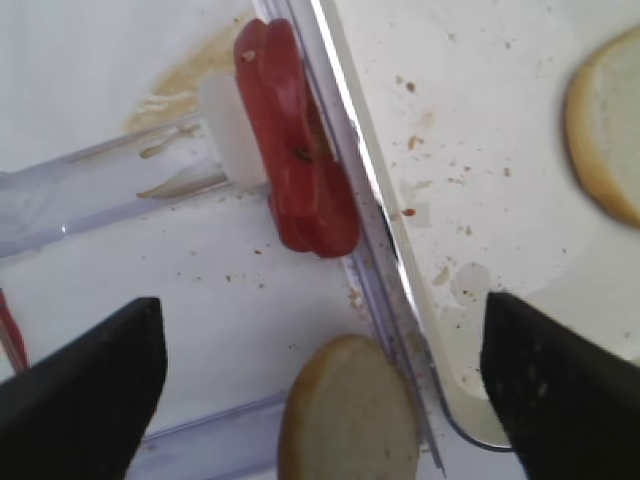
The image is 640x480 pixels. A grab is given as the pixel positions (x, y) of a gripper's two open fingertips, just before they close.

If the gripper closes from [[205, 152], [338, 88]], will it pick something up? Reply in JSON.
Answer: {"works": true}

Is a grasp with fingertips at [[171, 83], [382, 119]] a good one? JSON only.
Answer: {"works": true}

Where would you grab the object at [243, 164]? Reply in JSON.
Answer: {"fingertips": [[208, 179], [356, 122]]}

